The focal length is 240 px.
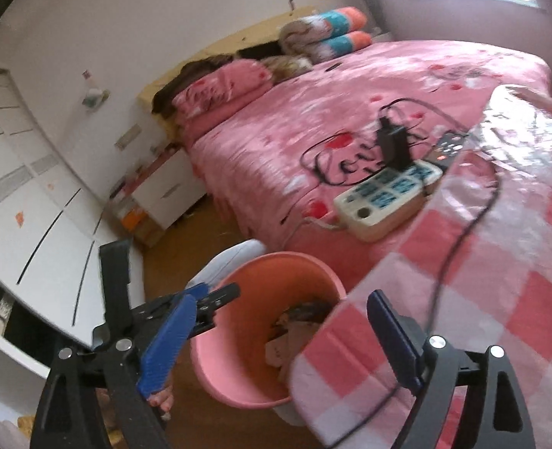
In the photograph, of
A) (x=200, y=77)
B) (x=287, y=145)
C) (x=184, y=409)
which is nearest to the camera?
(x=287, y=145)

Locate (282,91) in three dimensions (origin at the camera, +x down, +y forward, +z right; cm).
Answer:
(-77.5, 122.3, 3.4)

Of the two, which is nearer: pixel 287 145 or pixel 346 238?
pixel 346 238

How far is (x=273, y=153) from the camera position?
65.2 centimetres

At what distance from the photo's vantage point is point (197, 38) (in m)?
1.477

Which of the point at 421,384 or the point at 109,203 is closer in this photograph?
the point at 421,384

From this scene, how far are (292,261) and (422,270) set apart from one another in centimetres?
19.0

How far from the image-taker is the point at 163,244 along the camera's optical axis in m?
1.644

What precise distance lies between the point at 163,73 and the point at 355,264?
6.737ft

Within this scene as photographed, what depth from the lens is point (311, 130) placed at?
0.659 metres

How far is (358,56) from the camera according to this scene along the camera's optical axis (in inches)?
45.94

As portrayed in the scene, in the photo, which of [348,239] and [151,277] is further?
[151,277]

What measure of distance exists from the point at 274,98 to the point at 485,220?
1283 mm

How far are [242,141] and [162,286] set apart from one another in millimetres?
1006

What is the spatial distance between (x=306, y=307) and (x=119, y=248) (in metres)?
0.307

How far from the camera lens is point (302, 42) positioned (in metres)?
1.424

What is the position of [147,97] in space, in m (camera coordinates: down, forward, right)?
(-0.975, 1.435, -0.989)

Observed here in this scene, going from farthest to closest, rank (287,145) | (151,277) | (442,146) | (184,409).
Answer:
1. (151,277)
2. (184,409)
3. (287,145)
4. (442,146)

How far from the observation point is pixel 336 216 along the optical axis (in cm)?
36.0

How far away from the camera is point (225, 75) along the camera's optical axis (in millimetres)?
1272

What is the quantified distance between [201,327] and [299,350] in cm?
23.9

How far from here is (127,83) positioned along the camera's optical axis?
1.388 metres

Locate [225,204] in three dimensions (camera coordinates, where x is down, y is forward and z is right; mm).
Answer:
(-87, 1017, -218)
